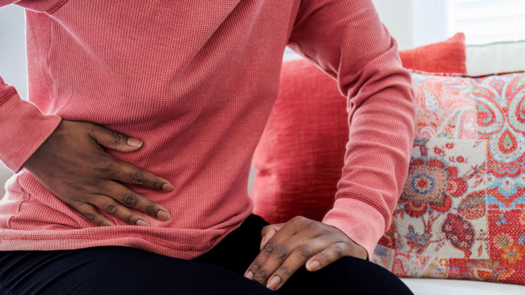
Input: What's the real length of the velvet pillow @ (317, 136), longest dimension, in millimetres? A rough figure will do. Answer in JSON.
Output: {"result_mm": 470}
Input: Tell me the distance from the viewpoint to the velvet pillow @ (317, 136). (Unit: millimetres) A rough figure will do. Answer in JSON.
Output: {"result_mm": 1145}
